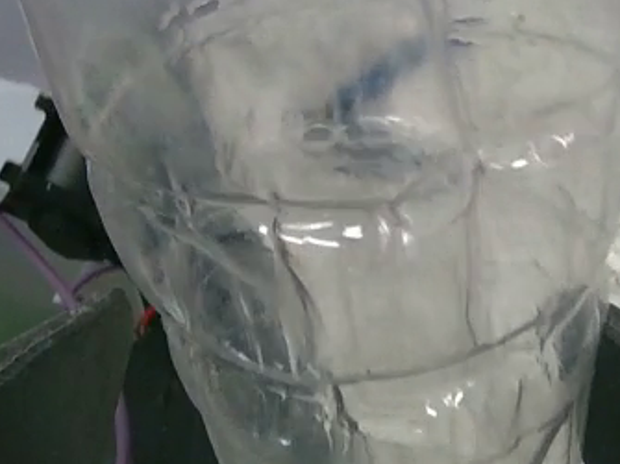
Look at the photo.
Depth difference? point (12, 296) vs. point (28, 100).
by 0.208 metres
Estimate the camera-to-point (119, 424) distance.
Its depth is about 0.502 metres.
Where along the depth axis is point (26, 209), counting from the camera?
Approximately 0.435 metres.
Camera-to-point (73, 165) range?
Somewhere near 0.424 metres.
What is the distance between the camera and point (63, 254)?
I'd estimate 0.464 metres.
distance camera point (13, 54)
Point (13, 54) sits about 0.710 metres away.
